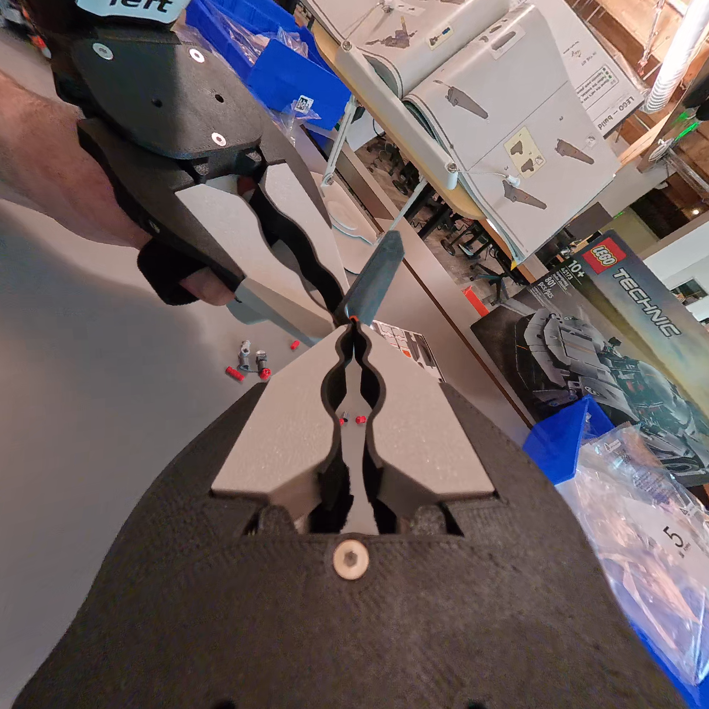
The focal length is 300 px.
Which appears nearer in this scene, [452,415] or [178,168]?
[452,415]

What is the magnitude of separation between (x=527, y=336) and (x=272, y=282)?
1.787 feet

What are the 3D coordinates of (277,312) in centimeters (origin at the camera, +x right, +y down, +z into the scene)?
(-3.5, -1.9, 13.7)

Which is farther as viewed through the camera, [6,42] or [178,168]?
[6,42]

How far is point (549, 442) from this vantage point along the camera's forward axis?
41.1 cm

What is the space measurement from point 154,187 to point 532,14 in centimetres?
50.8

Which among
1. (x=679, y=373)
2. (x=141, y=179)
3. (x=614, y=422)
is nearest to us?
(x=141, y=179)

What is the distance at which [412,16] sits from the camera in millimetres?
359

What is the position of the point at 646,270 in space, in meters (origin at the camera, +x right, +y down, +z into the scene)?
(0.422, -0.122, 0.431)

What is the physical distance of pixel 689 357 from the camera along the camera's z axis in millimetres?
417

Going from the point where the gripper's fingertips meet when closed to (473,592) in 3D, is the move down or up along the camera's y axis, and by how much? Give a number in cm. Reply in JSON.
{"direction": "down", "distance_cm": 5.2}

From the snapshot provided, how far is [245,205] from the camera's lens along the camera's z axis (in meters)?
0.134

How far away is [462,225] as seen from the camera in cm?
414.8

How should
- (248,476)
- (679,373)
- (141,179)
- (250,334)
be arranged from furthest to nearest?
1. (679,373)
2. (250,334)
3. (141,179)
4. (248,476)

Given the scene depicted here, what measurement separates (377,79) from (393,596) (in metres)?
0.472

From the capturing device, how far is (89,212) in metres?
0.132

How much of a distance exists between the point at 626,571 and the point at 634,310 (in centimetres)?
35.1

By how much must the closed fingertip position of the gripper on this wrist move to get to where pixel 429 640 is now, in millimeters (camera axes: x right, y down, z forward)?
(10, 55, -111)

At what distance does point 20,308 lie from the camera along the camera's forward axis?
0.182 metres

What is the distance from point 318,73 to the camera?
569 millimetres

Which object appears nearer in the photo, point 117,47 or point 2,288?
point 117,47

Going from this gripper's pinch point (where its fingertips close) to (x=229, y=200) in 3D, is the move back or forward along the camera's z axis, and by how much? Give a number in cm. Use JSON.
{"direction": "back", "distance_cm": 2.3}

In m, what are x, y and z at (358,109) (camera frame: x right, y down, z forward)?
(0.021, -1.307, 1.584)

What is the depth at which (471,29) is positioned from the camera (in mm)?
360

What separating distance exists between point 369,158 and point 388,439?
14.228ft

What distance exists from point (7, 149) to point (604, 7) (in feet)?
25.814

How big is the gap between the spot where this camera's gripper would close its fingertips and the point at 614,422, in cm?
55.3
